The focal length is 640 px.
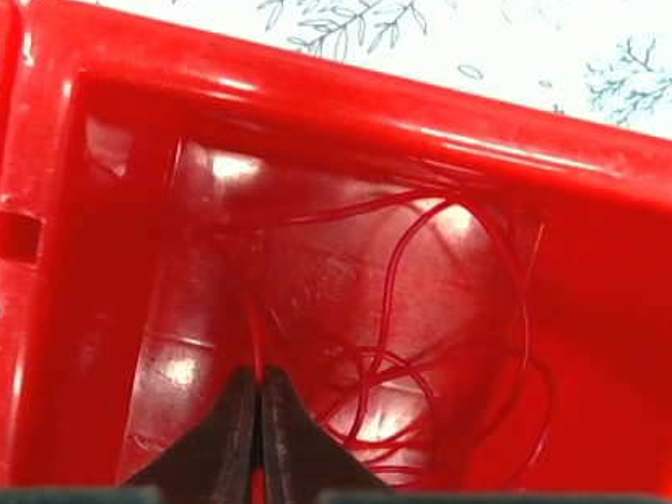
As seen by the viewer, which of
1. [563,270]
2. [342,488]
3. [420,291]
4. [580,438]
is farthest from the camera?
[420,291]

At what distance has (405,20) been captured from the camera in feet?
0.553

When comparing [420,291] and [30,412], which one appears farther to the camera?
[420,291]

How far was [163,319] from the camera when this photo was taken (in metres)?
0.171

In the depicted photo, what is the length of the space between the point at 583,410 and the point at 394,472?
0.066 metres

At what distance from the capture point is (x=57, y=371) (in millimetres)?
103

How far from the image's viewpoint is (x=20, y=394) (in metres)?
0.094

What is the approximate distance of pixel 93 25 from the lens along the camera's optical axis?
0.088 metres

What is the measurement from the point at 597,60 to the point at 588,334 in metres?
0.076

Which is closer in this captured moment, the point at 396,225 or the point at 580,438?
the point at 580,438

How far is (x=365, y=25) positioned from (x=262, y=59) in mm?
85

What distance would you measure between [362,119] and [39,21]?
4.8cm

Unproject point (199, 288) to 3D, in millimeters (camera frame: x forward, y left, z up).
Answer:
(170, 37, -10)

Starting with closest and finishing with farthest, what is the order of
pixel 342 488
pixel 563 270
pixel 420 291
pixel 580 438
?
pixel 342 488 < pixel 580 438 < pixel 563 270 < pixel 420 291

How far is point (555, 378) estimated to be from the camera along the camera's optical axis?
151mm

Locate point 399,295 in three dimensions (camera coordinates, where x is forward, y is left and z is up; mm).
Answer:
(175, -17, -12)

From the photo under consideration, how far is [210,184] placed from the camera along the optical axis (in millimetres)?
167

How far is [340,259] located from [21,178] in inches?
3.78

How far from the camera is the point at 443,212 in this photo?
173 mm

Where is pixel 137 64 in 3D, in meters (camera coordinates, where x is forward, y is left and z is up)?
(0.089, 0.028, 0.026)

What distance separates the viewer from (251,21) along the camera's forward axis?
16.6 centimetres

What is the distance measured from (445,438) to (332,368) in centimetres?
3.8

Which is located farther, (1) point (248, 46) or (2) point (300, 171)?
(2) point (300, 171)
